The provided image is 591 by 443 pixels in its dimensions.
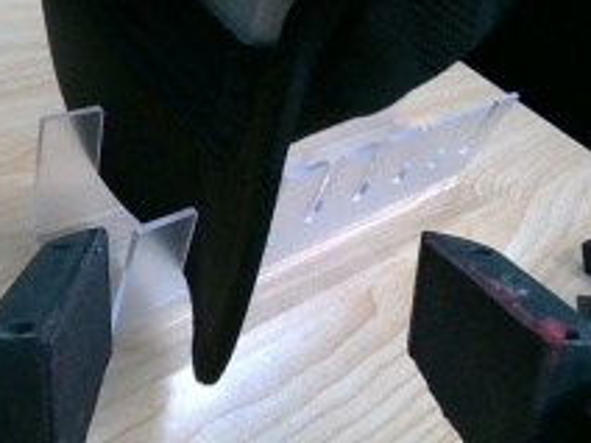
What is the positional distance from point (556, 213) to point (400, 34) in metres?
0.37

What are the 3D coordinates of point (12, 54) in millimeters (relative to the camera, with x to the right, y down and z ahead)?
(-176, -105, 358)

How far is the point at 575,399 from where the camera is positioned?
2.99 inches

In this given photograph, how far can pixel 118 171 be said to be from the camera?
25.2 centimetres

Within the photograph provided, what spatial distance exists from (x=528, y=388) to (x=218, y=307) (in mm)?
93

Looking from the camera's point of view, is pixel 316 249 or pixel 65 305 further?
pixel 316 249

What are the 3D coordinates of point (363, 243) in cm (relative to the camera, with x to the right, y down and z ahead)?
(3.7, 1.3, 35.0)

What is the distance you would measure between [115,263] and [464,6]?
0.654 ft

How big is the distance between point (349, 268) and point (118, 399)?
0.488 feet

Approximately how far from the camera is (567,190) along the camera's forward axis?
0.49 metres

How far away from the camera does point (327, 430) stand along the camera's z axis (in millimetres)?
253

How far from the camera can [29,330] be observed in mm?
69

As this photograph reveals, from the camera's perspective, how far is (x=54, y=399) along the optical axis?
0.230 ft

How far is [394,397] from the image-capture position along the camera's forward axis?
27.9 centimetres

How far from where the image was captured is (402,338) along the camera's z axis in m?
0.31

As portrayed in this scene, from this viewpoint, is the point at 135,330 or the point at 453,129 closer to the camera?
the point at 135,330

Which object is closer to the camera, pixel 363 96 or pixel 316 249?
pixel 363 96
